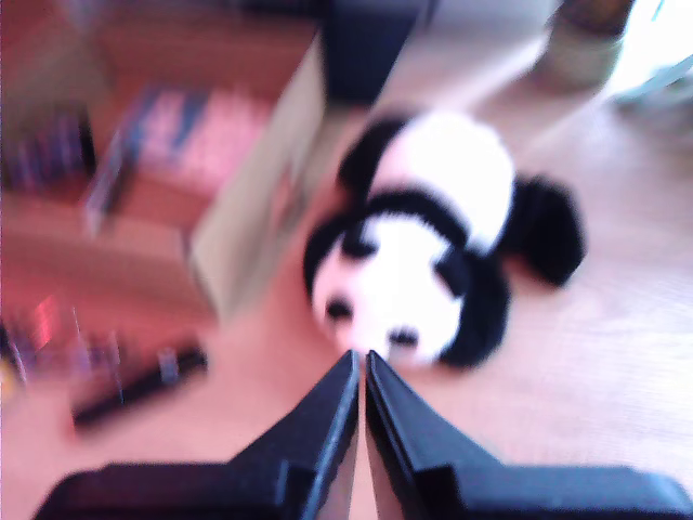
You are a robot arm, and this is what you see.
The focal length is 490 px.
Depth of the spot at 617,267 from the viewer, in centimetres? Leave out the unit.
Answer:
31.5
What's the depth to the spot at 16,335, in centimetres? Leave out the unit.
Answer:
28.8
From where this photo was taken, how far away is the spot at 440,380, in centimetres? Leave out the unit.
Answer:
27.1
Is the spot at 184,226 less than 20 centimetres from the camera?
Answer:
nope
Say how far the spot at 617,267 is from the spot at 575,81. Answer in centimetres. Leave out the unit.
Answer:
20.8
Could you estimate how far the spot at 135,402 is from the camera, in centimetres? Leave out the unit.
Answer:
26.4
